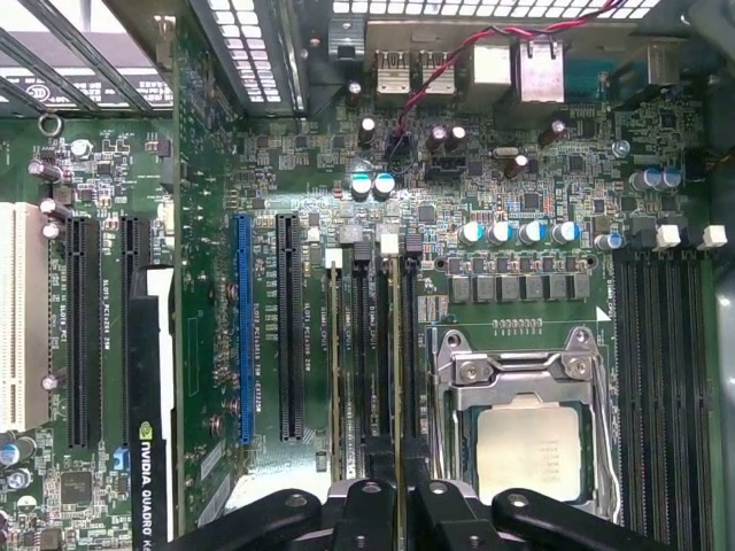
more remote of the surface at <589, 515> and the CPU socket at <528, 441>:
The CPU socket at <528, 441>
camera proximity the surface at <595, 339> vs the surface at <320, 20>:
The surface at <320, 20>
the surface at <471, 443> range from camera:
18.5 cm
the surface at <471, 229> depth value:
18.5 cm
distance the CPU socket at <528, 441> to the surface at <320, 20>:
17.9 cm
